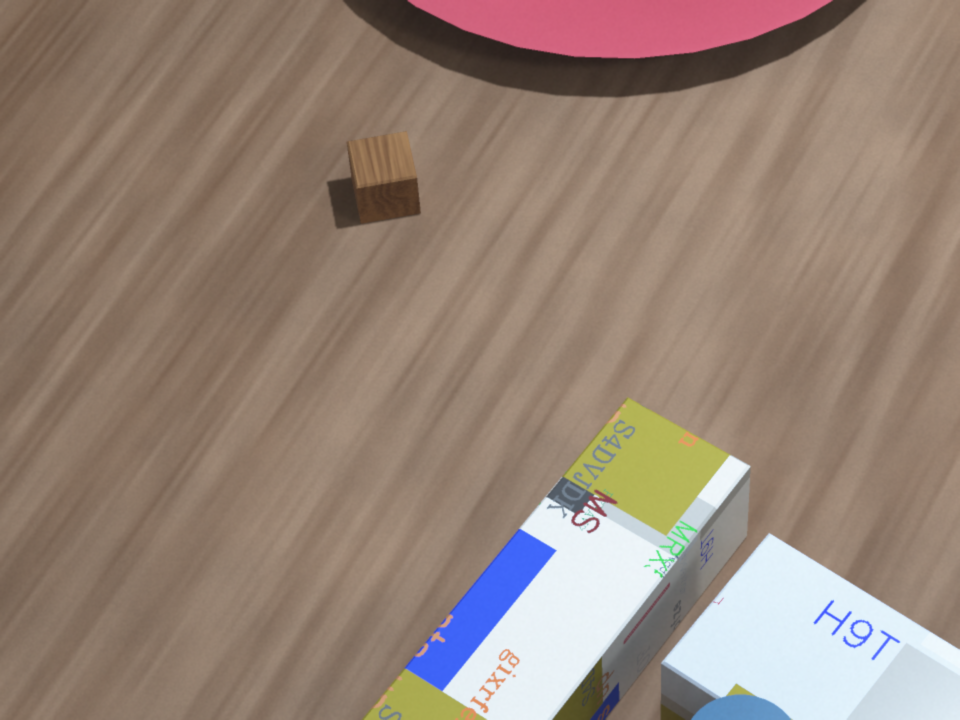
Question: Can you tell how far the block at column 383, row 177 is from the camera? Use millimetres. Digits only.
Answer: 946

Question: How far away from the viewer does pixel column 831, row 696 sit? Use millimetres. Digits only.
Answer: 792

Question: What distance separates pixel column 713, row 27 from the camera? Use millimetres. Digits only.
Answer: 980

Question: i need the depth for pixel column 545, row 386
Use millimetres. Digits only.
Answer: 921

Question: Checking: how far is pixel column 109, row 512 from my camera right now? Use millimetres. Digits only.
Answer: 901

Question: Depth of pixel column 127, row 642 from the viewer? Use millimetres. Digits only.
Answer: 874

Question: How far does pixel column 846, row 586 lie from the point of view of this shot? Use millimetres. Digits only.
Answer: 812

